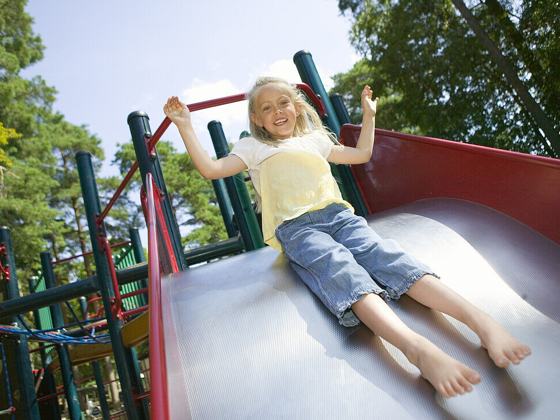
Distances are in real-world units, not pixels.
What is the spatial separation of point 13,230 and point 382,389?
15.4 m

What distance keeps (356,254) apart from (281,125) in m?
0.74

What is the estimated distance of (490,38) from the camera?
1102 cm

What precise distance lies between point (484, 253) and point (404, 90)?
40.1 ft

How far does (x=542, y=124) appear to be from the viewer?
9.51m

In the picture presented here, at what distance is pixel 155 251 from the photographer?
1590 mm

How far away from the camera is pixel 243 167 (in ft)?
6.32

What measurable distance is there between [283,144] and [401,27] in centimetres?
1194

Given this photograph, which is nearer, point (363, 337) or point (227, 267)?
point (363, 337)

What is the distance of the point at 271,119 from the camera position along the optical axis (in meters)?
1.99

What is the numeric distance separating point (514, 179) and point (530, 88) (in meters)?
10.4

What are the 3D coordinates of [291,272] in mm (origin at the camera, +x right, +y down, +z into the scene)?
(39, 222, 1625)

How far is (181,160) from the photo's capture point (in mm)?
20784

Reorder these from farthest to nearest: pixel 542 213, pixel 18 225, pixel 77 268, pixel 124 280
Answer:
pixel 77 268 > pixel 18 225 > pixel 124 280 > pixel 542 213

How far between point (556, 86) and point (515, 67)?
1134 mm

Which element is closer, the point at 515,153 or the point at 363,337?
the point at 363,337

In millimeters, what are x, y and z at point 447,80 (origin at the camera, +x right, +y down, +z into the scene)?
(4293, -3326, 11809)

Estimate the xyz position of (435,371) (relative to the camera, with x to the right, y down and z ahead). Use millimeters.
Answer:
(342, 356, 1018)

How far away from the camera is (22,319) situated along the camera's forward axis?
4.18 meters

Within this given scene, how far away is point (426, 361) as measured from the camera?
105 centimetres

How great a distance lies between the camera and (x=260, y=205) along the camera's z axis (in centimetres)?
200

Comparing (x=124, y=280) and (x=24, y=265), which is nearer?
(x=124, y=280)

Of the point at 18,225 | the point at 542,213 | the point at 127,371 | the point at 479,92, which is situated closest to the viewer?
the point at 542,213
